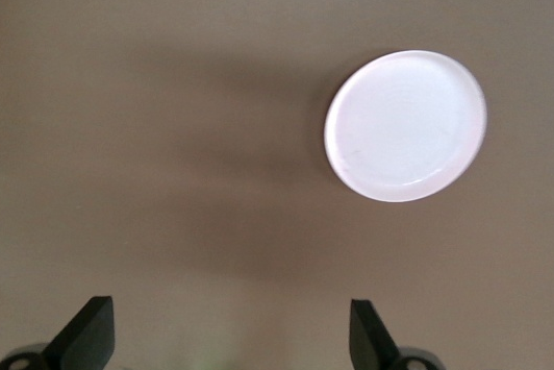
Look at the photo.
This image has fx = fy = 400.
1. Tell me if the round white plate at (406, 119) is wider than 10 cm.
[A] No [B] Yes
B
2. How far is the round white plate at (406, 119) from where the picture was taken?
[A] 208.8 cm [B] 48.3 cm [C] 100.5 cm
B
